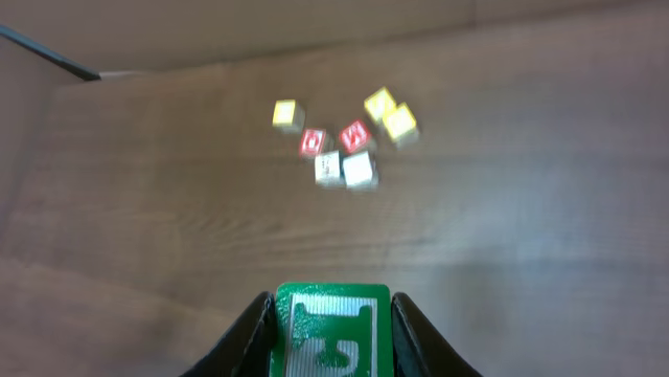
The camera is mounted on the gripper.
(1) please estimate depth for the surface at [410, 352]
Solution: 7.0cm.
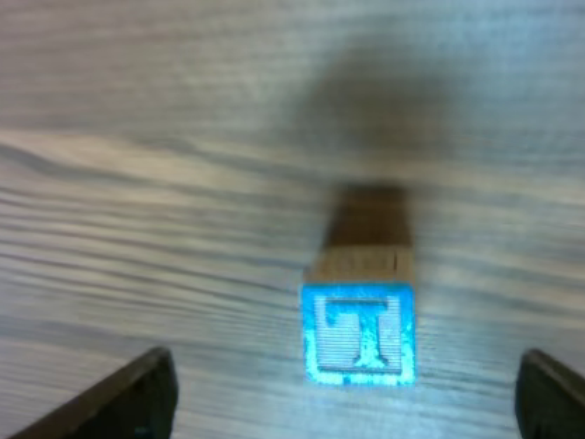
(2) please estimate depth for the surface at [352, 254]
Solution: 13.8cm.
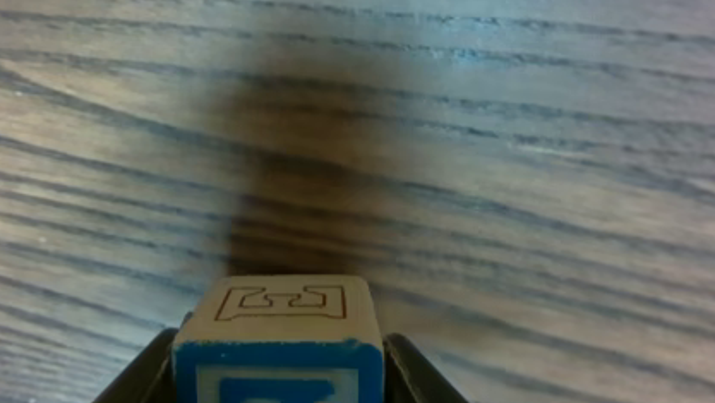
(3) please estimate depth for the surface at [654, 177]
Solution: 11.2cm.
